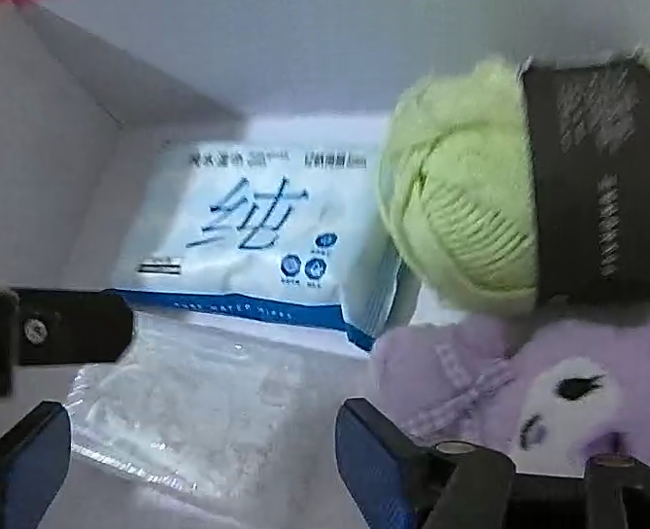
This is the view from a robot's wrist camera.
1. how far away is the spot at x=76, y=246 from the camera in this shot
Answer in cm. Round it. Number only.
33
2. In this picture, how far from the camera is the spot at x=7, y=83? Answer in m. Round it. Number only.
0.28
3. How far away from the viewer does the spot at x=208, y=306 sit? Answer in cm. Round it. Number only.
28
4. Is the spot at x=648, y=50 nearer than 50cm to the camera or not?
Yep.
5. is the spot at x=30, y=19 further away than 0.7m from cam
Nope.
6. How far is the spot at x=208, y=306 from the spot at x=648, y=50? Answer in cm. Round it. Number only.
19
